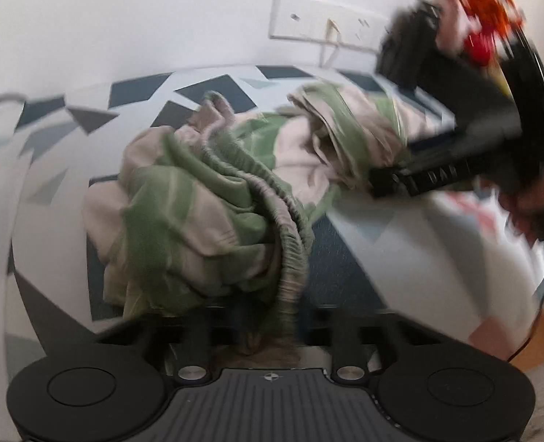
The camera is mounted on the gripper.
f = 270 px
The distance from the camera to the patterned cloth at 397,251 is 22.4 cm.
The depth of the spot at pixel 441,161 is 14.8 cm.
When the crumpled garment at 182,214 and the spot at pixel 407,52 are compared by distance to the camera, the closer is the crumpled garment at 182,214.
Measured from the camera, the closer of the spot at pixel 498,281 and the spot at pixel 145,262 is the spot at pixel 145,262.
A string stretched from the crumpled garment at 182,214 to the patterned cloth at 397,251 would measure 19.0 cm.
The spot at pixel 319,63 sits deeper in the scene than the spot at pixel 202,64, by 8.7 cm.
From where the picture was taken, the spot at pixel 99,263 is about 16.9 cm away.
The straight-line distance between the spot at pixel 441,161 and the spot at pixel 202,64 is 44.5 cm.
